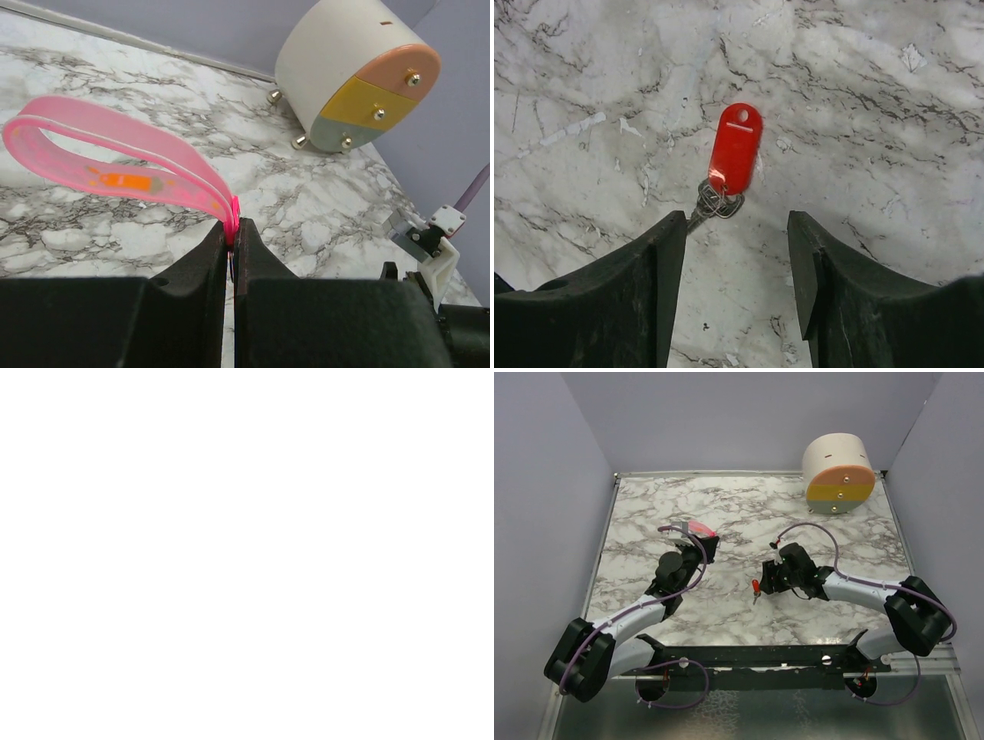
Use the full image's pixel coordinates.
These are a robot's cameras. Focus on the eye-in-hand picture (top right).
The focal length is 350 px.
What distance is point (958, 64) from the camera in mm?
137

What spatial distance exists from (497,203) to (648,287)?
0.808 ft

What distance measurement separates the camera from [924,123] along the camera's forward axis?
14.6 centimetres

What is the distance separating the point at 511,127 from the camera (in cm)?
25.2

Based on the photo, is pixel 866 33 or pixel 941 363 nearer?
pixel 941 363

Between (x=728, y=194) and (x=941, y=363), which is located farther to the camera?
(x=728, y=194)

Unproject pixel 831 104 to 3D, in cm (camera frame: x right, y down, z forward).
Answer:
(4.3, -3.7, 16.0)

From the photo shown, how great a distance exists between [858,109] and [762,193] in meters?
0.063

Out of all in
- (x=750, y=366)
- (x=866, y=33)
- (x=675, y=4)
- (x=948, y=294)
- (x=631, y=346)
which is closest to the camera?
(x=948, y=294)

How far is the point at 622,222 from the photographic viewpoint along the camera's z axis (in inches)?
8.89

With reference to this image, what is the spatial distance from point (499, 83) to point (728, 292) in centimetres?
21.7

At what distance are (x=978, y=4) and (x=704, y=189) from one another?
0.495 ft

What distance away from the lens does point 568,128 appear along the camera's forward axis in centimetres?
23.0

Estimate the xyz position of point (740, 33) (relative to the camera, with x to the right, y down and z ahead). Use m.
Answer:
(0.001, -0.076, 0.171)

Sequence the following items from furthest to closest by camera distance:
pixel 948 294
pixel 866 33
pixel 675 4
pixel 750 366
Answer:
1. pixel 750 366
2. pixel 675 4
3. pixel 866 33
4. pixel 948 294

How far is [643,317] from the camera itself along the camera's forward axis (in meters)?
0.088

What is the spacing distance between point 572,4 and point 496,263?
8.45 inches

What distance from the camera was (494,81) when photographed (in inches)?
9.86

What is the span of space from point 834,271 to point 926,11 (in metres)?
0.121

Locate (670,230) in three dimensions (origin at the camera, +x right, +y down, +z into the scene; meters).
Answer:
(-0.023, 0.016, 0.119)

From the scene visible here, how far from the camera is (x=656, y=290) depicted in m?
0.100

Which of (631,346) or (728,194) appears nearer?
(631,346)

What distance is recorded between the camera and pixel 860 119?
15.6cm
